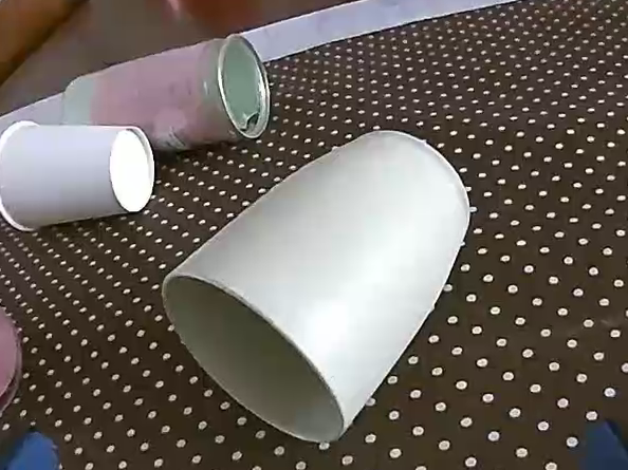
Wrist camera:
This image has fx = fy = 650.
(1) How long is the white paper cup @ <312, 293> at its longest point, in inches?
Solution: 5 in
(2) Quick check: width of the white paper cup @ <312, 293>, in inches?
Solution: 3 in
